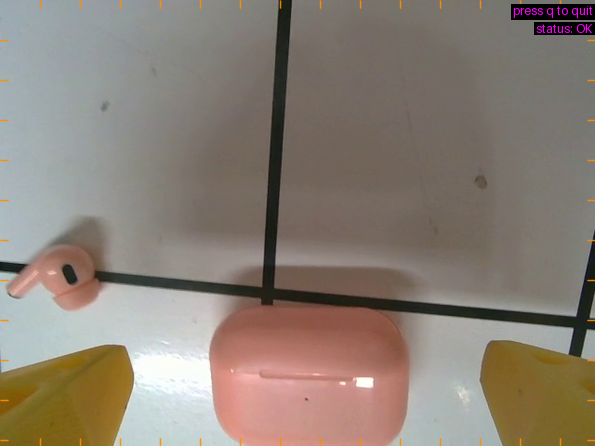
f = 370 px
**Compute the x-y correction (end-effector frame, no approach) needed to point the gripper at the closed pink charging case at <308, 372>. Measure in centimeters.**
right: 0.1 cm and down: 1.2 cm

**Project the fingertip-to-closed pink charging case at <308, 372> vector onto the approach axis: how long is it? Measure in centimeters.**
roughly 0.7 cm

